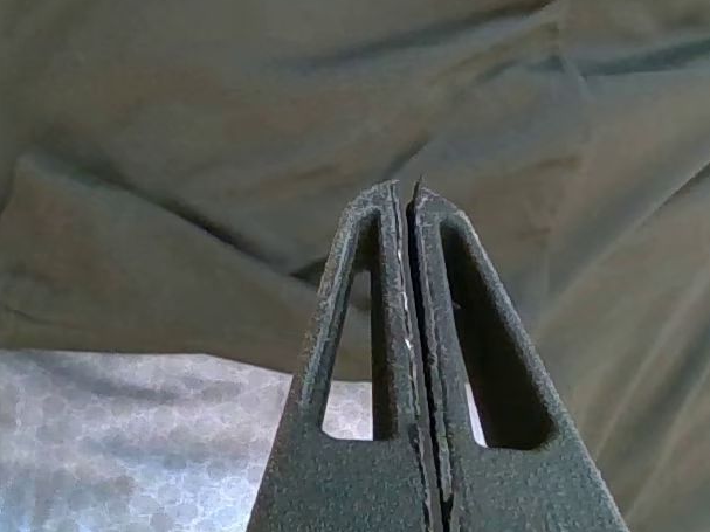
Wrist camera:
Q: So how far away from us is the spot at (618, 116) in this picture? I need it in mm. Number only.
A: 283
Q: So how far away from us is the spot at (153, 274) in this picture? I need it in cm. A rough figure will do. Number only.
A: 21
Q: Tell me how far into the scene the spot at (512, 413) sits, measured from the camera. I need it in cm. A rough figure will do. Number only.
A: 9
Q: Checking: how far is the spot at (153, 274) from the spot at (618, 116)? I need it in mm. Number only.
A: 180
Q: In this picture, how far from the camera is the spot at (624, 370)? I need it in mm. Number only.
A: 329
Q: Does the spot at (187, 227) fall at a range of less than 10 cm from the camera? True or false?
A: False.
